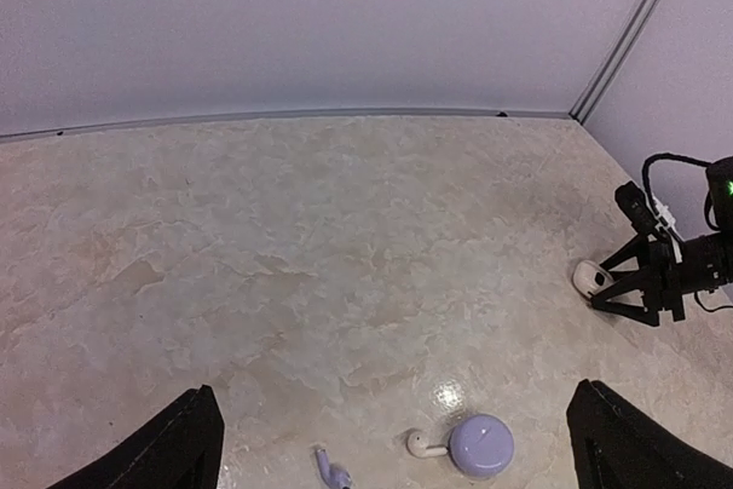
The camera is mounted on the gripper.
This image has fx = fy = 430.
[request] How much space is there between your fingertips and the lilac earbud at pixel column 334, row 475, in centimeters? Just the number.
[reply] 19.2
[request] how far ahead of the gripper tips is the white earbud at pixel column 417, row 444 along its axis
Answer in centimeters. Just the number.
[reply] 10.3
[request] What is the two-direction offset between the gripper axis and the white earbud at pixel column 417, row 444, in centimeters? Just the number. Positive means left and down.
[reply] (-2.0, 18.3)
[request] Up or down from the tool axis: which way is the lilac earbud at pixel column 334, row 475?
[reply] down
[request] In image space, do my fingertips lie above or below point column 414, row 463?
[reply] above
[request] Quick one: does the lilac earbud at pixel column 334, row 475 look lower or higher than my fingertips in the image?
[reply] lower
